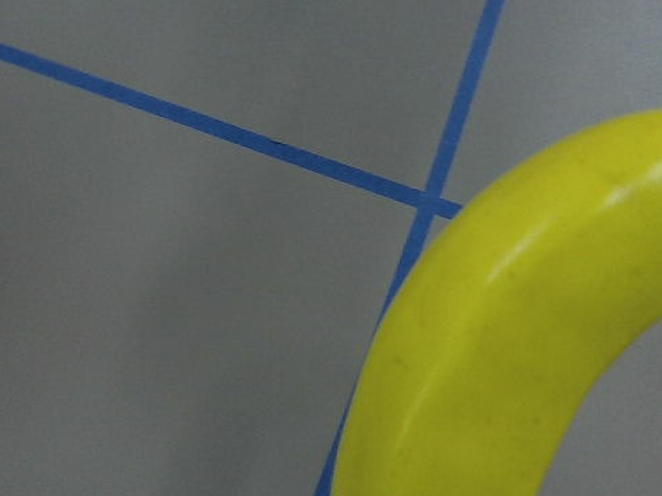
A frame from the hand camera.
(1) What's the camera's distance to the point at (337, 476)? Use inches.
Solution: 5 in
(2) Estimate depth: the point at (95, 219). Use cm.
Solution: 38 cm
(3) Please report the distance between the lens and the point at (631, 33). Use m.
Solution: 0.34 m
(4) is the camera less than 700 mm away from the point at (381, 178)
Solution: yes
